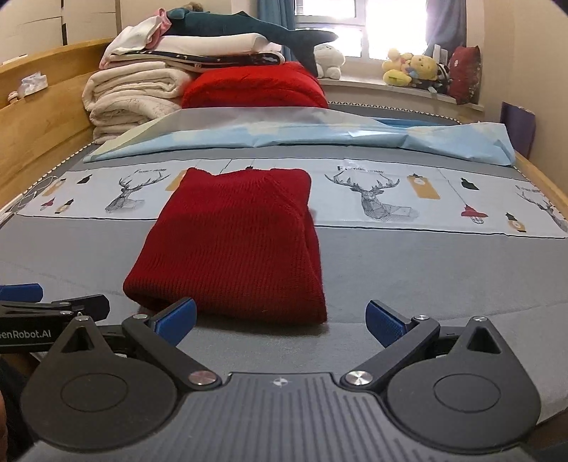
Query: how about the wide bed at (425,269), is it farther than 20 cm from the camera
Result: yes
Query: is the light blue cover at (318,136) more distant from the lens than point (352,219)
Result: yes
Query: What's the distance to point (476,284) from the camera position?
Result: It's about 34.3 cm away.
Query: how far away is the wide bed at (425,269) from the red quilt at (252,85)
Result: It comes to 86.0 cm.
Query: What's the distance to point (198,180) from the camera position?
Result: Its depth is about 47.6 cm.
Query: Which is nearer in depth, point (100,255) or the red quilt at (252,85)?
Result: Point (100,255) sits closer.
